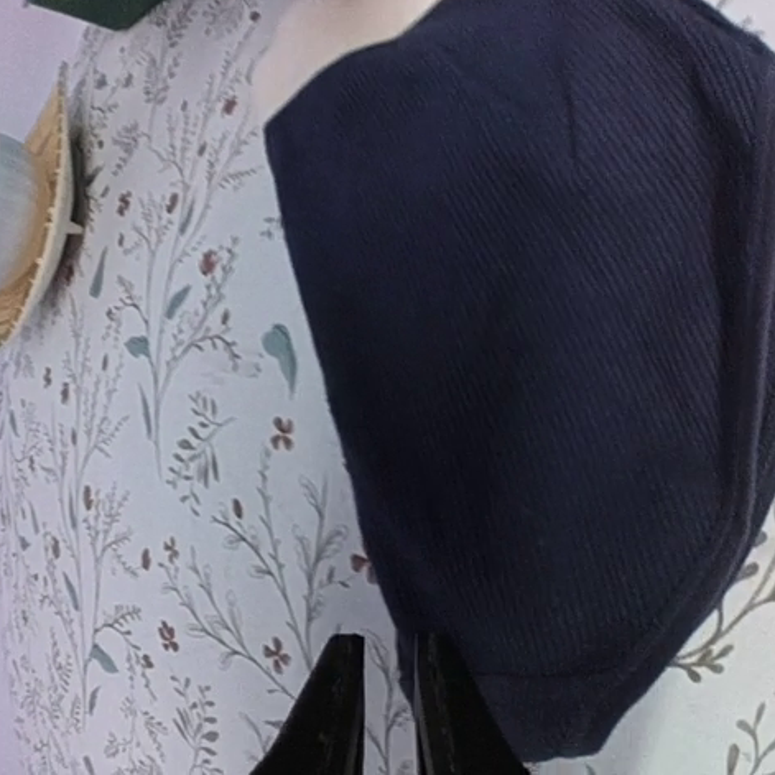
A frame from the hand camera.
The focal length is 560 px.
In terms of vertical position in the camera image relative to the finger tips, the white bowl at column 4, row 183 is further up.
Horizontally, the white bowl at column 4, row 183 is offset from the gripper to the left.
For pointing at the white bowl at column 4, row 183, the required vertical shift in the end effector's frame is up.
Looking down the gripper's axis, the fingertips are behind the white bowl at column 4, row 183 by 24.2 cm.
